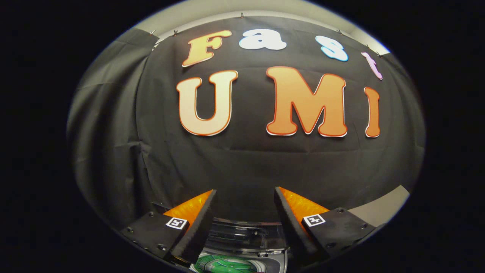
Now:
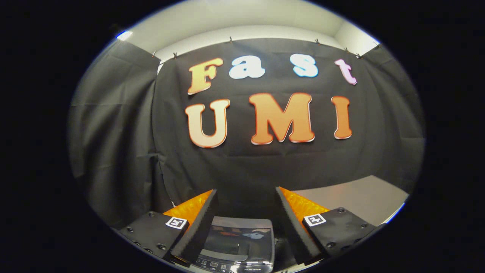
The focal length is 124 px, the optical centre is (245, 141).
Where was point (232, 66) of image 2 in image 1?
[244, 37]
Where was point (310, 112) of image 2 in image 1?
[345, 100]
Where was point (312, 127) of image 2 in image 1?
[345, 118]
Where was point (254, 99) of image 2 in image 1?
[274, 72]
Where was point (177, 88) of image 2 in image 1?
[172, 64]
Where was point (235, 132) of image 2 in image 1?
[243, 116]
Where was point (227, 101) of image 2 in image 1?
[234, 73]
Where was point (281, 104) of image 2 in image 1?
[310, 84]
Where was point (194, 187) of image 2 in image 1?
[186, 184]
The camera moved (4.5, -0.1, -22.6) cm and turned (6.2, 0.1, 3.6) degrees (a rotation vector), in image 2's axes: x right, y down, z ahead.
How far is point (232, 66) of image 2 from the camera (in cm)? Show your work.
Match in image 1: (244, 37)
Lens distortion: too large to triangulate
Depth by eye ≈ 75.3 cm
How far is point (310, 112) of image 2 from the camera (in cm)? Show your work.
Match in image 1: (345, 100)
Lens distortion: too large to triangulate
Depth by eye ≈ 65.8 cm
